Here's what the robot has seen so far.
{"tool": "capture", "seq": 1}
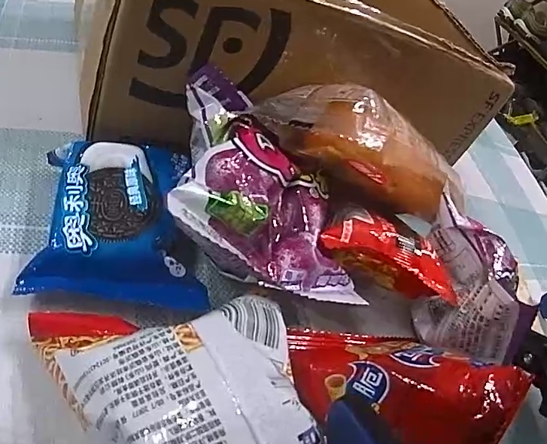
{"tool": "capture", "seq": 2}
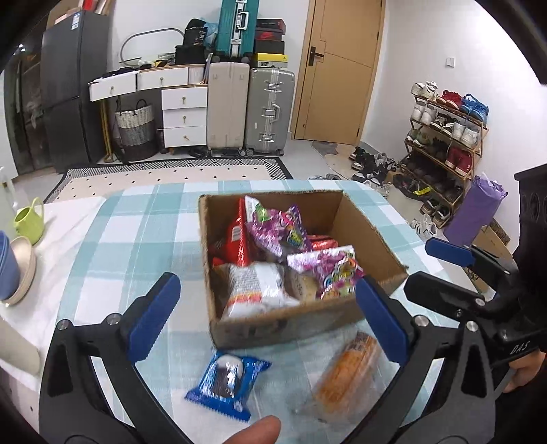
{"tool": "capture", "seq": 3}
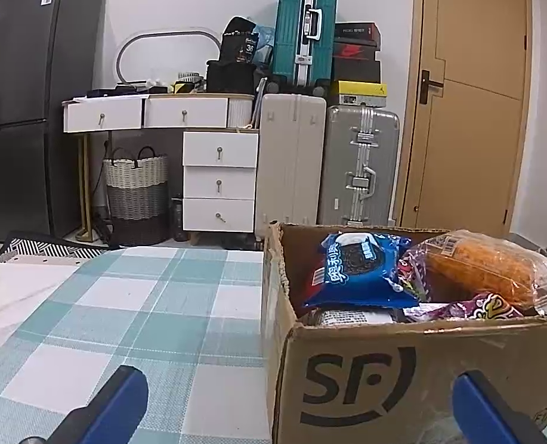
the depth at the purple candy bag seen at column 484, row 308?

That's 7.5 inches.

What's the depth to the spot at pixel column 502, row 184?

106.2 inches from the camera.

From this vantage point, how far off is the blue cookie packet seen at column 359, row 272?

Maybe 8.8 inches.

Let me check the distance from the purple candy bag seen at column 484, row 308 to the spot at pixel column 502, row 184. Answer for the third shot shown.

Roughly 122.9 inches in a straight line.

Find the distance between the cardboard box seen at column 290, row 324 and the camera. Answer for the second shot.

Around 6.9 inches.

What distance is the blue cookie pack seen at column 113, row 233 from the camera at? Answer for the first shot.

Looks like 6.5 inches.

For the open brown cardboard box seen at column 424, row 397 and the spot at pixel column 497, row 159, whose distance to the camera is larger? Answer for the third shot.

The spot at pixel column 497, row 159 is deeper.

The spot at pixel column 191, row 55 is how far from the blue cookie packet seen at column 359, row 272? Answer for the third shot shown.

They're about 92.5 inches apart.

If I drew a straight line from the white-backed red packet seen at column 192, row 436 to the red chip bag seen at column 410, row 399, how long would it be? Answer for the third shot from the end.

3.1 inches

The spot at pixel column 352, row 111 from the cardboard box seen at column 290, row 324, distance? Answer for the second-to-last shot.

It comes to 122.1 inches.

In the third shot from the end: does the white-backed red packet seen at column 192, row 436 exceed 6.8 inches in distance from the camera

no

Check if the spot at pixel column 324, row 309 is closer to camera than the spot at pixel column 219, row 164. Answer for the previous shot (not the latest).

yes

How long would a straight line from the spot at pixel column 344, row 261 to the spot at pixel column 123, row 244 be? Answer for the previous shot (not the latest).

That's roughly 14.4 inches.

